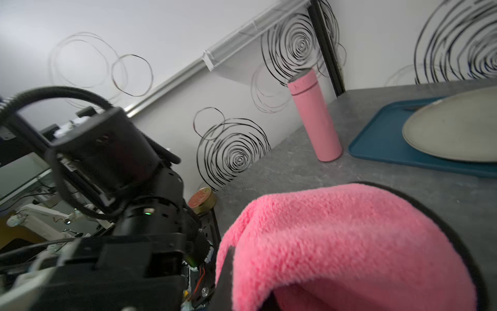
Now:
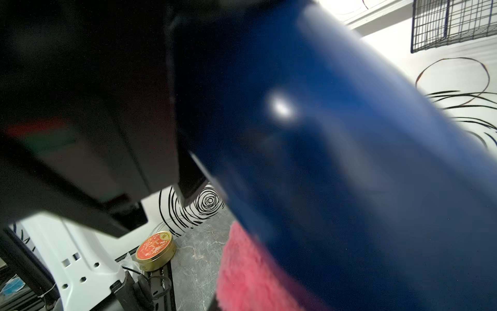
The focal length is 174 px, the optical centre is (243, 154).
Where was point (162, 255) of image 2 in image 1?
[206, 203]
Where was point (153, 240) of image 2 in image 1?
[198, 194]
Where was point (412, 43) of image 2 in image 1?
out of view
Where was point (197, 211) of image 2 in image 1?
[230, 170]
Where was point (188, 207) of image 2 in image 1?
[222, 168]
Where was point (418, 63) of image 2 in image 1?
out of view
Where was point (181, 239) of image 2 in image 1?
[219, 192]
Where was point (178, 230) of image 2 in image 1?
[216, 186]
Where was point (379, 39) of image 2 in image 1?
out of view
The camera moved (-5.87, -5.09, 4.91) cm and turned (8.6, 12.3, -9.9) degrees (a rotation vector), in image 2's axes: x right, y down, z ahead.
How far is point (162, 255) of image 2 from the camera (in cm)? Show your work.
Same point in image 1: (206, 203)
Lens distortion: small, but non-square pixels can throw off triangulation
Depth by eye ≈ 46.4 cm
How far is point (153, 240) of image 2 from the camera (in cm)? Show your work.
Same point in image 1: (198, 194)
Lens distortion: small, but non-square pixels can throw off triangulation
Depth by eye ≈ 50.9 cm
